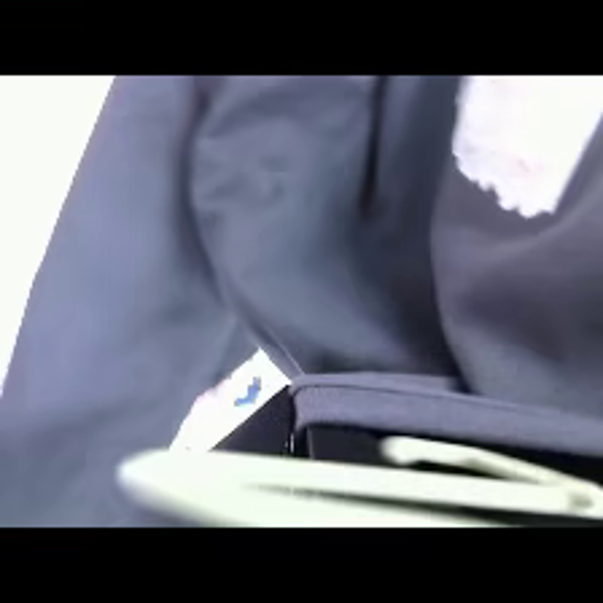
camera to the spot at pixel column 84, row 415 distance pls
Answer in centimetres. Return JSON.
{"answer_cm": 27.9}
What distance separates the spot at pixel column 63, row 200 from the camera in centimetres? Return JSON.
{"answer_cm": 25.5}
Give the depth of the spot at pixel column 119, row 364 relative to the camera. Answer in centimetres. Return JSON.
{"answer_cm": 28.0}
